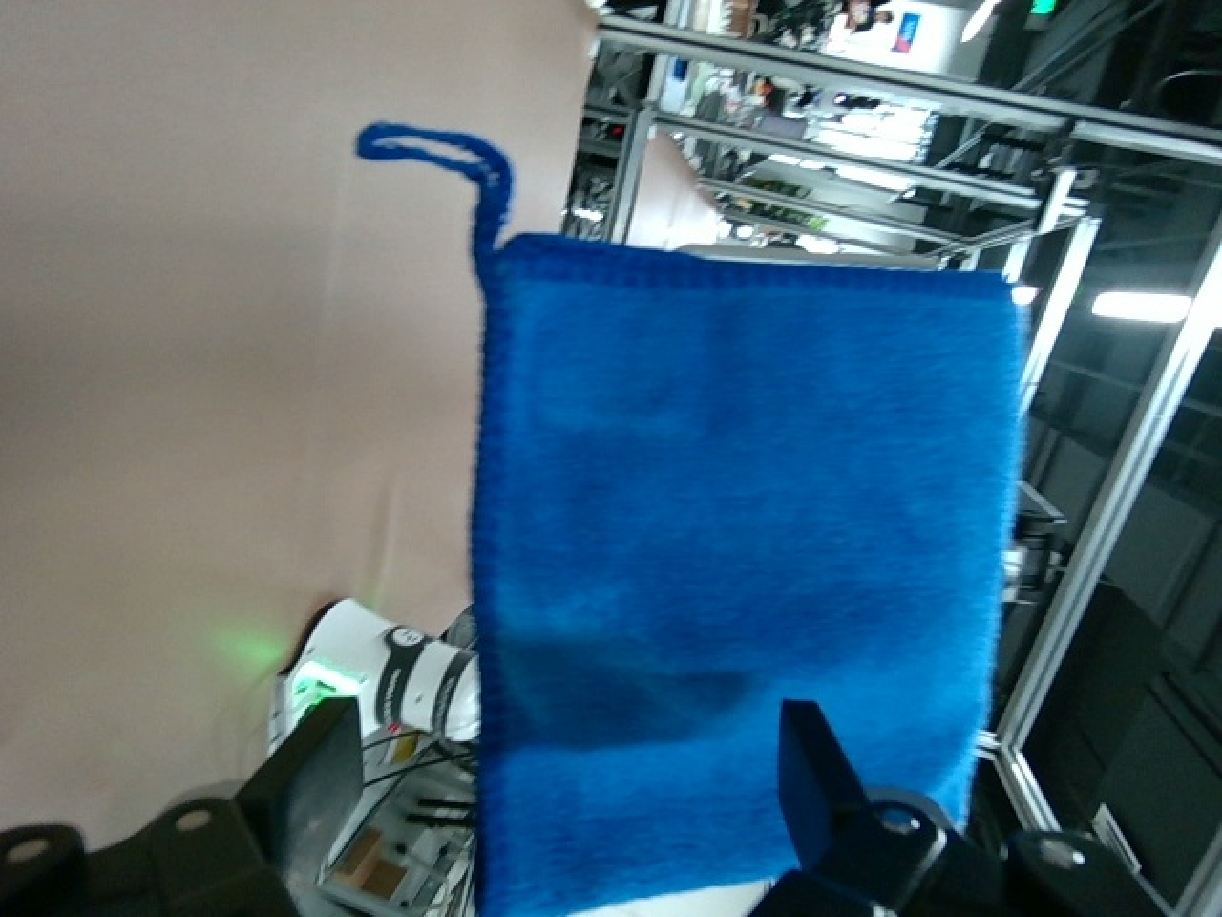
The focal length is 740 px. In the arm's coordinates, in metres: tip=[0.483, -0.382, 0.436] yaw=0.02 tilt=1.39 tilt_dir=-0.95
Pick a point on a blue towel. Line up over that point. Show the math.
Blue towel: at (745, 482)
Spot straight below the gripper: (570, 746)
Gap right in the image: about 0.060 m
Gap up in the image: about 0.029 m
Image right, in the arm's axes = (cos(yaw), sin(yaw)) = (cos(0.02), sin(0.02)) = (1.000, 0.020)
Image up, in the arm's axes = (-sin(yaw), cos(yaw)) = (-0.020, 1.000)
Move = gap right * image right + gap up * image up = 0.060 * (1.000, 0.020) + 0.029 * (-0.020, 1.000) = (0.059, 0.030) m
New position = tip + move = (0.483, -0.382) + (0.059, 0.030) = (0.542, -0.352) m
Distance to move = sqrt(0.059^2 + 0.030^2) = 0.066 m
Lined up already (within 0.02 m)? 0.066 >= 0.02, so no
